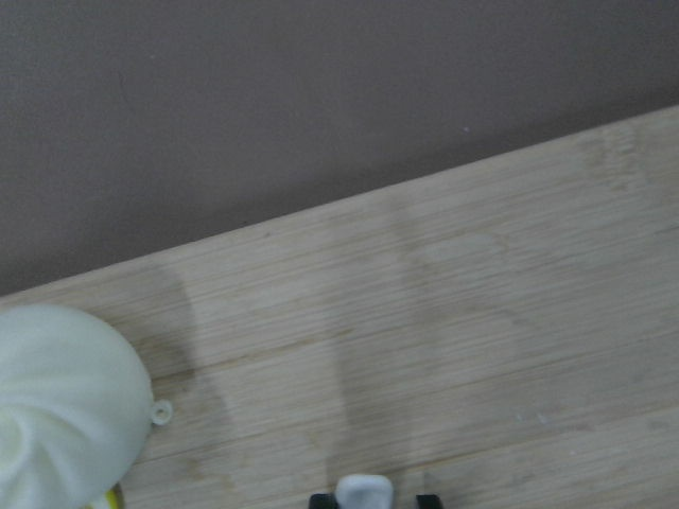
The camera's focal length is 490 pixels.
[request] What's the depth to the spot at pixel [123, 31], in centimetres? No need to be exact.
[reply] Around 16 centimeters.
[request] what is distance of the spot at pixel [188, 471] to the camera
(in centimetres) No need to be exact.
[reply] The spot at pixel [188, 471] sits about 16 centimeters away.
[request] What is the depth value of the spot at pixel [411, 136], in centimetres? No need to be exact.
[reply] 16 centimeters, roughly.
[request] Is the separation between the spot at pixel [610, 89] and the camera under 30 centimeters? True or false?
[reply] true
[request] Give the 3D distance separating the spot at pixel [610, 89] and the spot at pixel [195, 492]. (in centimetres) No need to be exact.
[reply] It's about 18 centimeters.
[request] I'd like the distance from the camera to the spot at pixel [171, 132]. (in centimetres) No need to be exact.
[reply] Maybe 16 centimeters.
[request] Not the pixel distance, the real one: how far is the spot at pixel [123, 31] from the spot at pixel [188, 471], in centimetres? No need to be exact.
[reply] I'd say 14 centimeters.
